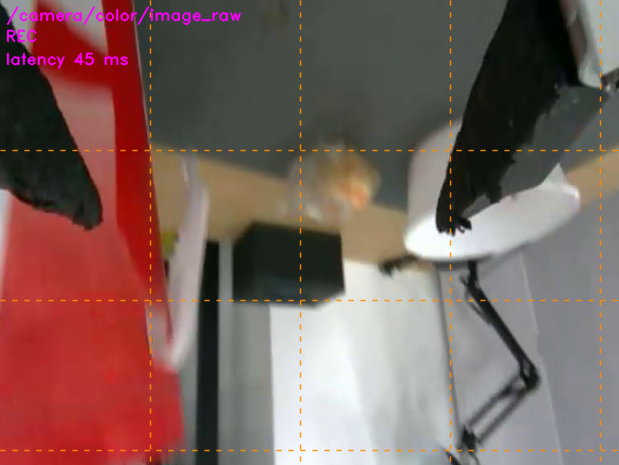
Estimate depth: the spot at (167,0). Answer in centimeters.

~37.8 centimeters

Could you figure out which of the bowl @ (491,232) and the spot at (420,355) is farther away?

The spot at (420,355)

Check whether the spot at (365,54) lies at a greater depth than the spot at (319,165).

No

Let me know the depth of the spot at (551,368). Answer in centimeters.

~123.7 centimeters

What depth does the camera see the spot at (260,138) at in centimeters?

~56.8 centimeters

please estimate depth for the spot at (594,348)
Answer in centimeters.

~110.6 centimeters

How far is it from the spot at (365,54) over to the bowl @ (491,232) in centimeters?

~36.4 centimeters

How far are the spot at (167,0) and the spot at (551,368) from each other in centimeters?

~130.7 centimeters

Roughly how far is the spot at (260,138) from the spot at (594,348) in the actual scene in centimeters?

~104.9 centimeters

